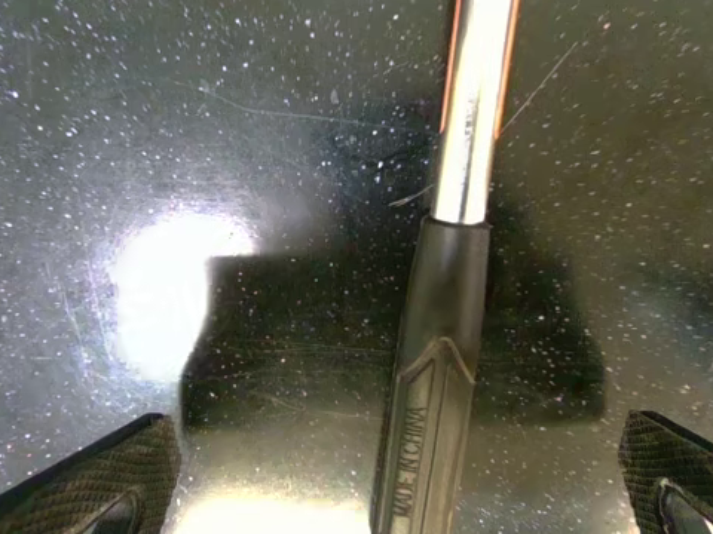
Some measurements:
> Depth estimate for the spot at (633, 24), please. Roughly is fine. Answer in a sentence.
In this image, the depth of the spot at (633, 24) is roughly 8 cm.
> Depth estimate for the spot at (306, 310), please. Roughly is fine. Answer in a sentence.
In this image, the depth of the spot at (306, 310) is roughly 10 cm.
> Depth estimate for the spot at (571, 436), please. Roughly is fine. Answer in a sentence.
In this image, the depth of the spot at (571, 436) is roughly 10 cm.
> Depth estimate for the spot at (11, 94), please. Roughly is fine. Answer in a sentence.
In this image, the depth of the spot at (11, 94) is roughly 10 cm.
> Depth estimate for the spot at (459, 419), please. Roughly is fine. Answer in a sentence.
In this image, the depth of the spot at (459, 419) is roughly 9 cm.
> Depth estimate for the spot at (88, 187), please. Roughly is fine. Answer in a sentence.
In this image, the depth of the spot at (88, 187) is roughly 10 cm.
